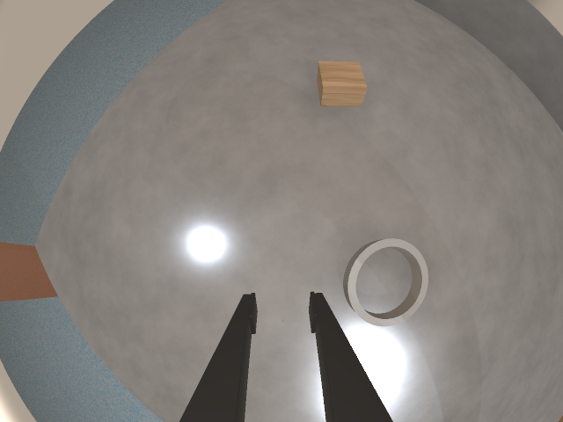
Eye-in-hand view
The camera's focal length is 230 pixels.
Tool tip moves 7.8 centimetres along its heading. Still short of the block afterwards?
[a] Yes
[b] No
Answer:
a
Where do I need to move, side to side and up and down, to be pointing at the block?
[a] right: 7.0 centimetres; down: 13.7 centimetres
[b] right: 7.0 centimetres; up: 13.7 centimetres
[c] left: 7.0 centimetres; down: 13.7 centimetres
[d] left: 7.0 centimetres; up: 13.7 centimetres
Answer:
b
on the wrist cam picture how far up or down is point (x=336, y=60) from where the fingers aim
[a] up: 18.4 centimetres
[b] down: 18.4 centimetres
Answer:
a
Move the jaws to point at the roll of tape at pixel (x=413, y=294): how far each way?
[a] left: 14.5 centimetres; up: 7.0 centimetres
[b] left: 14.5 centimetres; down: 7.0 centimetres
[c] right: 14.5 centimetres; up: 7.0 centimetres
[d] right: 14.5 centimetres; down: 7.0 centimetres
Answer:
d
How far is point (x=142, y=141) from the end effector fingertips?
[a] 30.1 centimetres
[b] 14.0 centimetres
Answer:
a
Must the end effector translate rightward to align with point (x=336, y=60)?
[a] No
[b] Yes
Answer:
b
remaining fingertip advance to the roll of tape?
[a] 11.7 centimetres
[b] 5.7 centimetres
[c] 24.0 centimetres
Answer:
b
